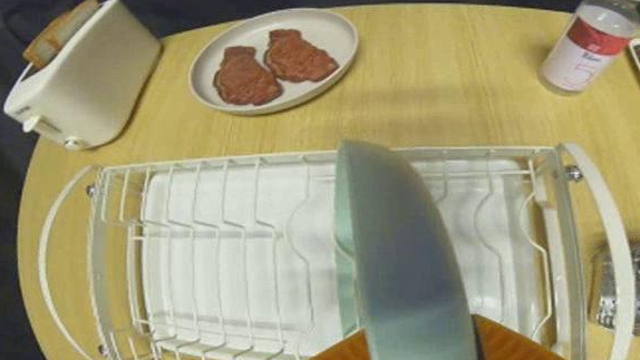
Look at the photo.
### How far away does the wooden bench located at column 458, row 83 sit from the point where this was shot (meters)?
0.340 meters

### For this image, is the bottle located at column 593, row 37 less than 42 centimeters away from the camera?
yes

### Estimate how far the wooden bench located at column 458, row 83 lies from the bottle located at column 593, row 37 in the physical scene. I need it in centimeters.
14.8 centimeters

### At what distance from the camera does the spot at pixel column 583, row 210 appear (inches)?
10.4 inches

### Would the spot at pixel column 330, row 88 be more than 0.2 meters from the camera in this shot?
yes

